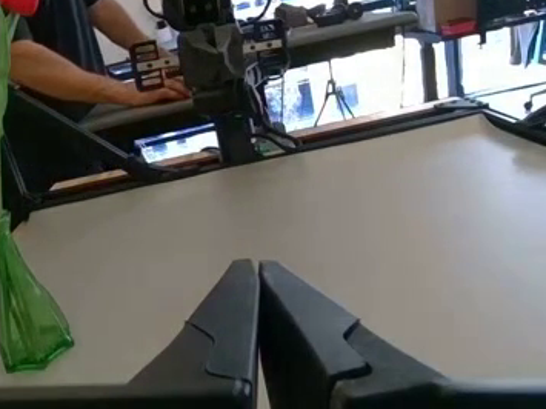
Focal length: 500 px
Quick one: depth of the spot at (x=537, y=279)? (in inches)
16 in

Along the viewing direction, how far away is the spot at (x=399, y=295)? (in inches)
16 in

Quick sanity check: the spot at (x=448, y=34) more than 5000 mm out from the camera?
No

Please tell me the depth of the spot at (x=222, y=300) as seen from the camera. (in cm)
8 cm

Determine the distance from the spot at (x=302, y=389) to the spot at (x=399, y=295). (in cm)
35 cm

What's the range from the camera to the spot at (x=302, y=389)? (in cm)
7 cm

